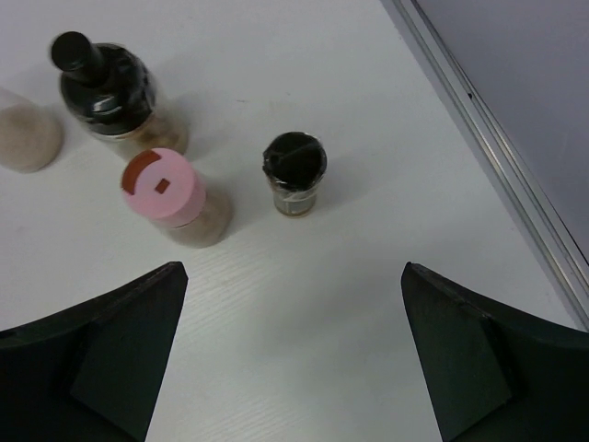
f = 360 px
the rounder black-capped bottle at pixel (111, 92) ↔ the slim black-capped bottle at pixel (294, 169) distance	12.7 cm.
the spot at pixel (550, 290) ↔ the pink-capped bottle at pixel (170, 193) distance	33.6 cm.
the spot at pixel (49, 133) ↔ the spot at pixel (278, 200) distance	21.7 cm.
